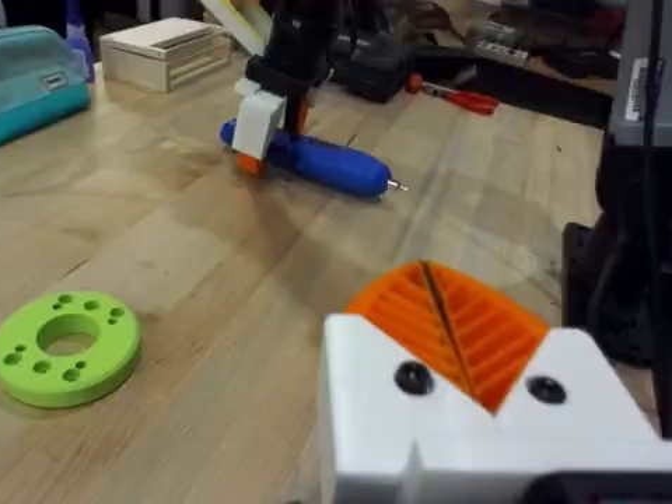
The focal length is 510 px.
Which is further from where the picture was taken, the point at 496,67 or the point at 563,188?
the point at 496,67

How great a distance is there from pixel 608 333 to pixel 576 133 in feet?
1.734

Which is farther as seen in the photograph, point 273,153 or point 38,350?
point 273,153

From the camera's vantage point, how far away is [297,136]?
577 mm

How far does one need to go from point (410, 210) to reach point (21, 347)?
399 millimetres

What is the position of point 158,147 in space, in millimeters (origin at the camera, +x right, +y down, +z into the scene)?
(-209, -123, 588)

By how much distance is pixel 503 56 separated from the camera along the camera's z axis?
118.1cm

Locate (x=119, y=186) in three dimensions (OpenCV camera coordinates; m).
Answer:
(-0.222, -0.067, 0.509)

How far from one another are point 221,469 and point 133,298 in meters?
0.160

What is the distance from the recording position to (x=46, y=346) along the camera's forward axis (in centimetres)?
33.0

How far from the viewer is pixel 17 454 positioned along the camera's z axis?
10.81 inches

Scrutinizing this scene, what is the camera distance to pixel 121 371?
31.8 cm

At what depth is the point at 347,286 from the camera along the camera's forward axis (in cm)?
44.8

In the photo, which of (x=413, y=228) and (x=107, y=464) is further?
(x=413, y=228)

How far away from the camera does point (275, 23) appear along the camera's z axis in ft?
1.610

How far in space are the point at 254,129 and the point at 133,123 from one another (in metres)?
0.202

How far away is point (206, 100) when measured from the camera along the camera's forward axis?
2.386 feet

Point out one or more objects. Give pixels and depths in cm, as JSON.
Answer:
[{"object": "wooden box", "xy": [167, 51], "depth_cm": 69.7}]
